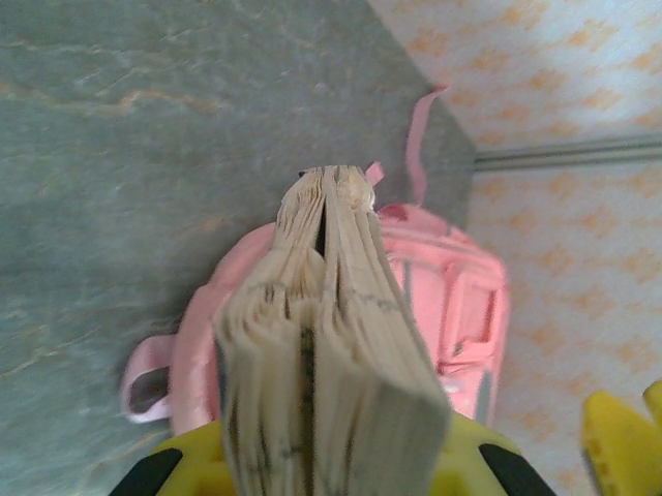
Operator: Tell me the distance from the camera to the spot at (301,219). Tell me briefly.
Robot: 0.09 m or so.
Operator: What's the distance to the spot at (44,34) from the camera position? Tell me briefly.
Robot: Close to 0.25 m.
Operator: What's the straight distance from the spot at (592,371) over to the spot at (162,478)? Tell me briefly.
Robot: My estimate is 0.76 m.
